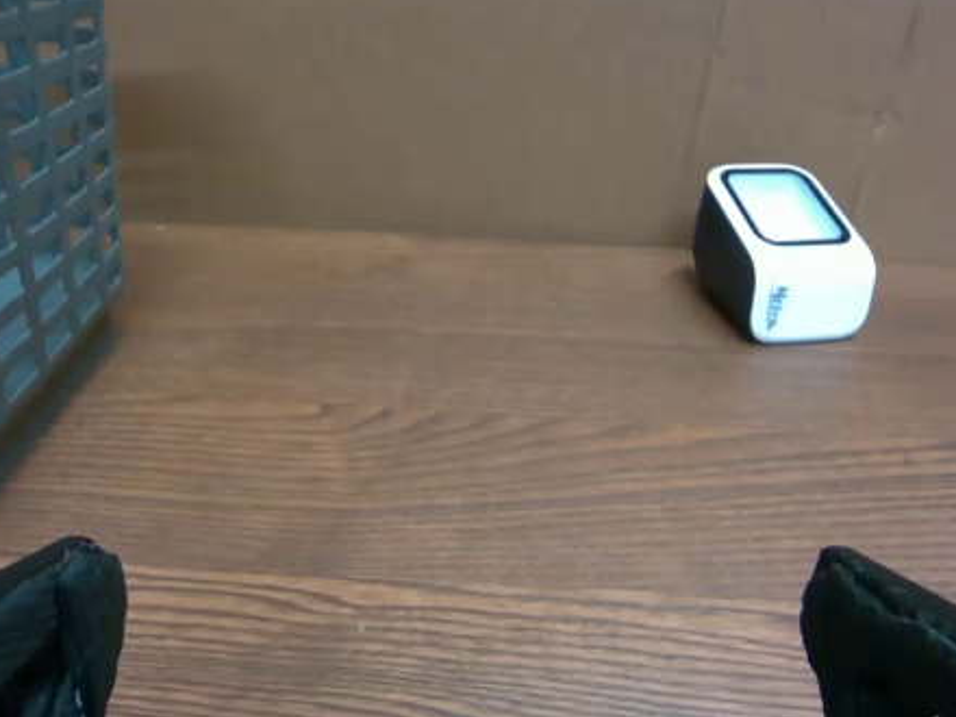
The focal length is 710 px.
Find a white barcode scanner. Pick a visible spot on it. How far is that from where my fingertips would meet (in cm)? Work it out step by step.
Where the fingertips would meet: at (447, 579), depth ≈ 9.5 cm
White barcode scanner: at (783, 255), depth ≈ 46.3 cm
Forward = object depth - fingertip depth = 46.3 - 9.5 = 36.8 cm
Right of the fingertips ≈ 21.8 cm
Down from the fingertips ≈ -8.3 cm
Distance = √(forward² + right² + down²) = √(36.8² + 21.8² + (-8.3)²) = 43.6 cm
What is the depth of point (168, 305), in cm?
50.2
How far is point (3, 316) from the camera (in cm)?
30.1
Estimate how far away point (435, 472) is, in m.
0.362
